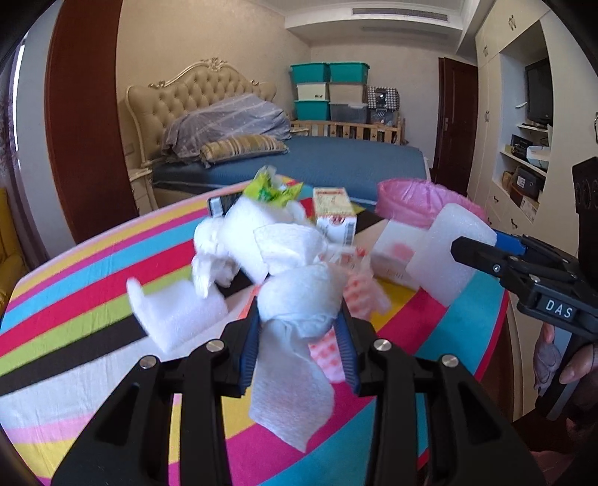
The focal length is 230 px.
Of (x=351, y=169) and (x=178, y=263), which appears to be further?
(x=351, y=169)

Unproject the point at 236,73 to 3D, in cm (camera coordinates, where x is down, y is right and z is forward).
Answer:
(-197.1, -70.0, 201.2)

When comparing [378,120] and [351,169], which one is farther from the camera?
[378,120]

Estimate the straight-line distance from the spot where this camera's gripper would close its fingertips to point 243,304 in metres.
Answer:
0.114

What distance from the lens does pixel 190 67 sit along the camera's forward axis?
1.536 meters

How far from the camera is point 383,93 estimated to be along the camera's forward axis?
249.1 cm

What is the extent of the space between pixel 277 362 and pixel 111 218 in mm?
801

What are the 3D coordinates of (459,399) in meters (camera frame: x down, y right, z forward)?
(0.046, 0.048, 0.045)

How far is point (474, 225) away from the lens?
0.484ft

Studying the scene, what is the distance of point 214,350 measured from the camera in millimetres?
70

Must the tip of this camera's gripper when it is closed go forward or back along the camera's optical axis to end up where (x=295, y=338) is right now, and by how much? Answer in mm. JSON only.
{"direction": "back", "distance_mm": 31}

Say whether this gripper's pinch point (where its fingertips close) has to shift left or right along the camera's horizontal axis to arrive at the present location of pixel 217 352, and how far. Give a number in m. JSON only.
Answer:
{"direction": "left", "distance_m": 0.027}

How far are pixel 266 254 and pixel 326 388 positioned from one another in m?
0.074

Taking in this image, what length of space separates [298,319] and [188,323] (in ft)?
0.456

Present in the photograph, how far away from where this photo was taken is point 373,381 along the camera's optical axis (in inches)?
2.47

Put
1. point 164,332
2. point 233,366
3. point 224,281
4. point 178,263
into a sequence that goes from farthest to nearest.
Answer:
point 178,263, point 224,281, point 164,332, point 233,366

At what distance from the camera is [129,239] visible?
0.343 m

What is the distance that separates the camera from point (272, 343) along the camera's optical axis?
99mm

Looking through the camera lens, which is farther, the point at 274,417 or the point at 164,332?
the point at 164,332

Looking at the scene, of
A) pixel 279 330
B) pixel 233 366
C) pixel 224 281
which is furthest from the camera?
pixel 224 281

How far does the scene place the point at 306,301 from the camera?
103 mm

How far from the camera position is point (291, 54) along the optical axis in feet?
9.277

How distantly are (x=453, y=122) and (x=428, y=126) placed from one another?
502mm

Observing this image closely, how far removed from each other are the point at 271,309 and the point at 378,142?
2.283 meters

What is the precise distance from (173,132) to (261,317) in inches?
70.79

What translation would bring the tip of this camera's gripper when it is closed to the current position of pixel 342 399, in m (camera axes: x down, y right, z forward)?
(0.079, 0.033, 0.013)

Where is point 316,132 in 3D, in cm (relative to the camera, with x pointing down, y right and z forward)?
(-177.0, 27.8, 326.4)
